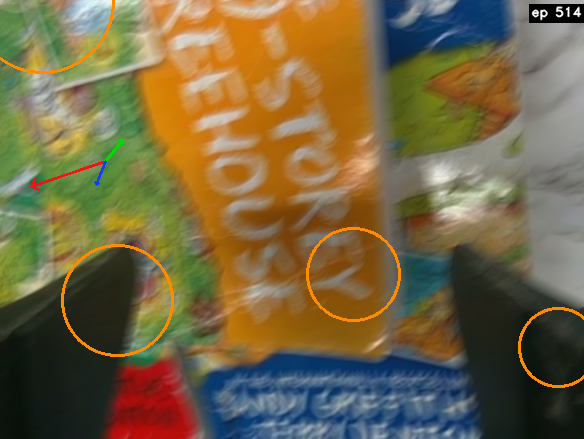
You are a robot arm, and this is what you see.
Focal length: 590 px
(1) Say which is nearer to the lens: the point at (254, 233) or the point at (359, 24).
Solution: The point at (359, 24).
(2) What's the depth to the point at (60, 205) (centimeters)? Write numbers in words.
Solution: Nineteen centimetres.
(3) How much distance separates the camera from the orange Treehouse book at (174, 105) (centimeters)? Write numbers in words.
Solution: Seventeen centimetres.
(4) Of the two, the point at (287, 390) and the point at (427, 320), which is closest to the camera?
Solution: The point at (427, 320).
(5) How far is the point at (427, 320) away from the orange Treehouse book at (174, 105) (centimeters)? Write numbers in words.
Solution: Ten centimetres.
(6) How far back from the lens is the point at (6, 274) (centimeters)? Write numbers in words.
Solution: Twenty-one centimetres.
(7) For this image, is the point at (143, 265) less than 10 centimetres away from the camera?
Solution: No.
